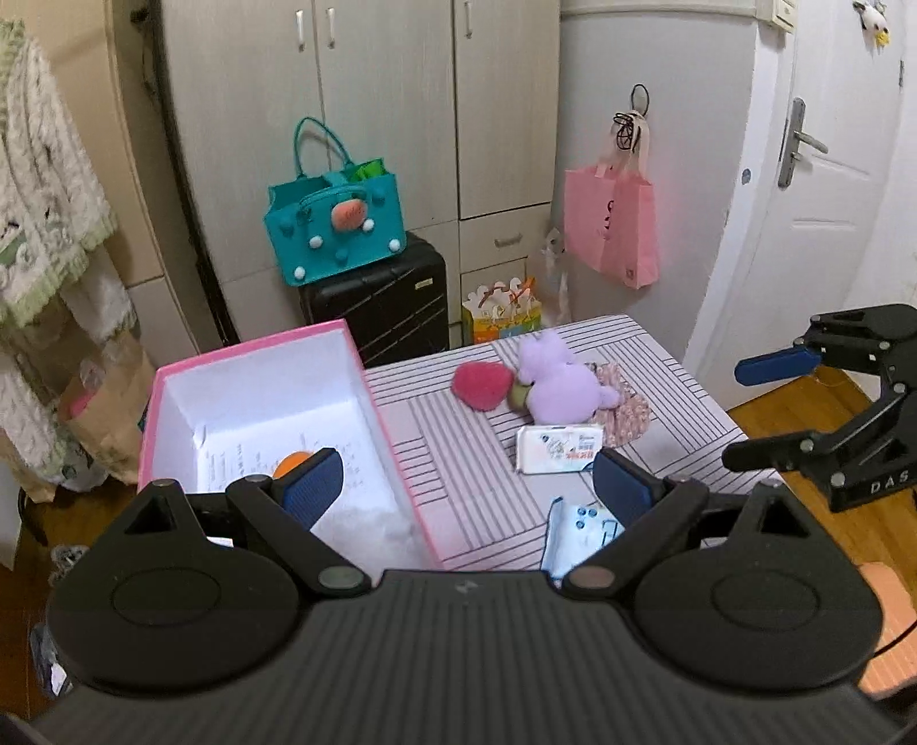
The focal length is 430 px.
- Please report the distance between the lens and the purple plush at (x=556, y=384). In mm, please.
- It's roughly 412 mm from the lens.
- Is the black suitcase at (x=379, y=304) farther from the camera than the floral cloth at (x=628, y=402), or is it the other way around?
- The black suitcase lies farther out.
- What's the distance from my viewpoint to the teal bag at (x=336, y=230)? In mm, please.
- That's 871 mm.
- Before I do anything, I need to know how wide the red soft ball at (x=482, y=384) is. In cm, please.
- Around 6.1 cm across.
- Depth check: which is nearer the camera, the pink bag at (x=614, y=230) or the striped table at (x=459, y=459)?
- The striped table, by the look of it.
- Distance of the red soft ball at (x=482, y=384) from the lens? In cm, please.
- It's about 45.1 cm away.
